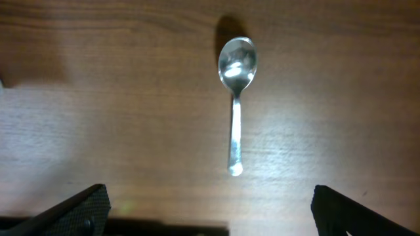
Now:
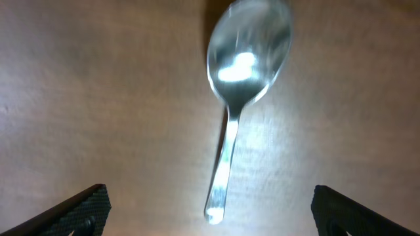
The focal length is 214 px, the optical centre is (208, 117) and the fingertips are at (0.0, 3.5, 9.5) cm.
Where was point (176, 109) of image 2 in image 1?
[205, 97]
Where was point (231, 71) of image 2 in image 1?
[231, 72]
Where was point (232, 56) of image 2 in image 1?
[230, 65]
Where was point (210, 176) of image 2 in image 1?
[228, 140]
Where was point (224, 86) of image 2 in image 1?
[229, 80]
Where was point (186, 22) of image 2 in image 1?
[206, 51]
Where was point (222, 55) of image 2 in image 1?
[225, 64]
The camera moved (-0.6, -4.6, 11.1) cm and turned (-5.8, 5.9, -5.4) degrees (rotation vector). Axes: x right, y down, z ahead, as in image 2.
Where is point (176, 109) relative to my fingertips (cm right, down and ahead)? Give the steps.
Match in image 1: (205, 97)
Lens distortion: small
With the camera's turn undone = (205, 97) rotated by (5.8, -5.9, 5.4) degrees = (186, 73)
Disparity in y = 73 - 109 = -36 px
Pixels from centre = 73 - 117 = -44 px
Depth = (focal length * move down - pixels from centre * move ahead) / disparity = (214 * (-4.6) - (-44) * 11.1) / (-36) = (-984.4 - (-488.4)) / (-36) = -496 / (-36) = 13.8 cm
Right of the camera = (x - centre x) * depth / focal length = (176 - 208) * 13.8 / 214 = -2.1 cm
Down from the camera = (y - centre y) * depth / focal length = (109 - 117) * 13.8 / 214 = -0.5 cm
Offset = (right, down, depth) - fingertips = (-2.1, -0.5, 13.8) - (0.0, 3.5, 9.5) = (-2.1, -4.0, 4.3) cm
Between the fingers? no
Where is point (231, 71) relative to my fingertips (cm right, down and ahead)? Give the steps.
Match in image 1: (231, 72)
Lens distortion: small
With the camera's turn undone = (231, 72) rotated by (5.8, -5.9, 5.4) degrees = (214, 51)
Disparity in y = 51 - 71 = -20 px
Pixels from centre = 51 - 117 = -66 px
Depth = (focal length * move down - pixels from centre * move ahead) / disparity = (214 * (-4.6) - (-66) * 11.1) / (-20) = (-984.4 - (-732.6)) / (-20) = -251.8 / (-20) = 12.6 cm
Right of the camera = (x - centre x) * depth / focal length = (231 - 208) * 12.6 / 214 = 1.4 cm
Down from the camera = (y - centre y) * depth / focal length = (71 - 117) * 12.6 / 214 = -2.7 cm
Offset = (right, down, depth) - fingertips = (1.4, -2.7, 12.6) - (0.0, 3.5, 9.5) = (1.4, -6.2, 3.1) cm
Between the fingers? no
